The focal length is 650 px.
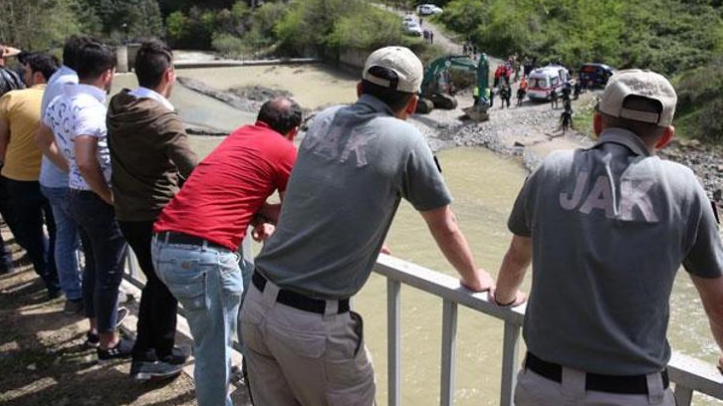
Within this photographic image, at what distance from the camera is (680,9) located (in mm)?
37316

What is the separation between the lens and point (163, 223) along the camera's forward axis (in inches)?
104

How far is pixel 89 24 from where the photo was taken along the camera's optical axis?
1969 inches

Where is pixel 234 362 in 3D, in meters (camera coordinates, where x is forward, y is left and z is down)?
(3.41, 0.66, 0.83)

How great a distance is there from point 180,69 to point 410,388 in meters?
38.4

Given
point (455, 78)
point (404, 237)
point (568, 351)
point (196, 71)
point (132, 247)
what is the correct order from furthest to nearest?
point (196, 71) > point (455, 78) > point (404, 237) > point (132, 247) > point (568, 351)

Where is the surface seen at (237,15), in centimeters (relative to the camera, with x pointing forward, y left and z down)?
(5552, 1054, -1596)

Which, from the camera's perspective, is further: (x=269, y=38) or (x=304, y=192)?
(x=269, y=38)

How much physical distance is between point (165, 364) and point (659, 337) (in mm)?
2524

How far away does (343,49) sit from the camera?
42.6 meters

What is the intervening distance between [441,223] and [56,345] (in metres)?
2.92

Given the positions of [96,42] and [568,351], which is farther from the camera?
[96,42]

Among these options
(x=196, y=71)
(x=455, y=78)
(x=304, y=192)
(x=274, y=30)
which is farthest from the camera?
(x=274, y=30)

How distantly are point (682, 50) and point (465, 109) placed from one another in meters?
13.1

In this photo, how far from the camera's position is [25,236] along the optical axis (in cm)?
466

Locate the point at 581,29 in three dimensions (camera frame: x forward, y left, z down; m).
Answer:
(38.59, -13.00, -10.29)

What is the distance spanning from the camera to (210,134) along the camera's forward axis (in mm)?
26604

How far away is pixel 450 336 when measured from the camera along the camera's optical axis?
2.31 m

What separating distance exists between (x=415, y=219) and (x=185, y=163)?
12769mm

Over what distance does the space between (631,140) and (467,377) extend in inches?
261

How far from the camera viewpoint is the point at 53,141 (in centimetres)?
372

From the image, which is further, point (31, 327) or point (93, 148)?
point (31, 327)

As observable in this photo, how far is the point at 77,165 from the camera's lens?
3.31m
